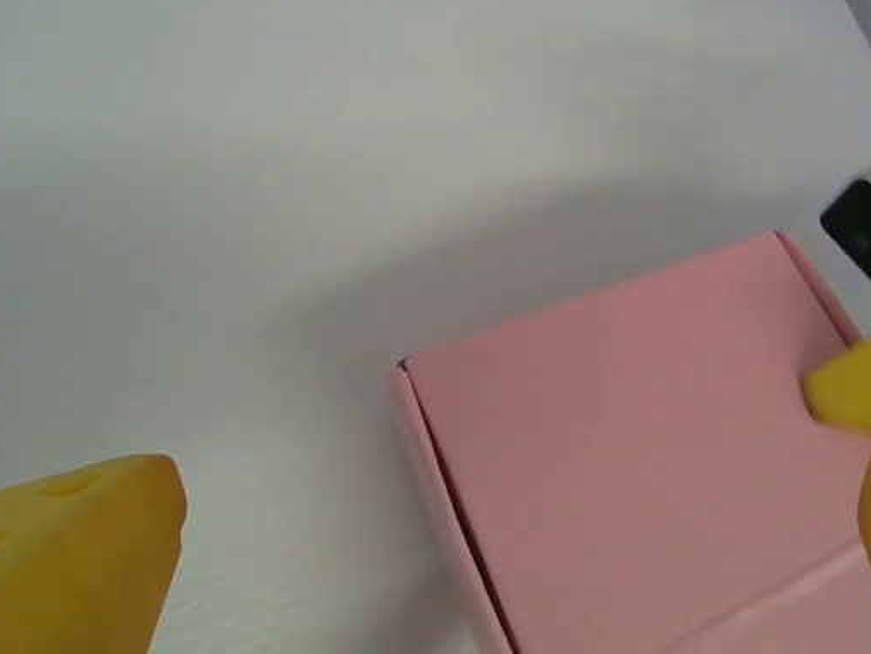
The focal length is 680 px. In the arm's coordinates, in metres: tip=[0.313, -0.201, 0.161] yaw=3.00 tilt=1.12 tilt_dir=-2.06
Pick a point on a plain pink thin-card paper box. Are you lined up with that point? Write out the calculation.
Plain pink thin-card paper box: pixel (636, 489)
Where the gripper would land if lowered vertically: (223, 570)
Offset right in the image: about 0.090 m
Offset up in the image: about 0.021 m
Image right, in the arm's axes = (cos(yaw), sin(yaw)) = (cos(3.00), sin(3.00)) = (-0.990, 0.141)
Image up, in the arm's axes = (-sin(yaw), cos(yaw)) = (-0.141, -0.990)
Move = offset right * image right + offset up * image up = 0.090 * (-0.990, 0.141) + 0.021 * (-0.141, -0.990) = (-0.092, -0.008) m
New position = tip + move = (0.313, -0.201) + (-0.092, -0.008) = (0.221, -0.209) m
Length of the move = sqrt((-0.092)^2 + (-0.008)^2) = 0.092 m
Lined up (within 0.02 m)? 0.092 >= 0.02, so no
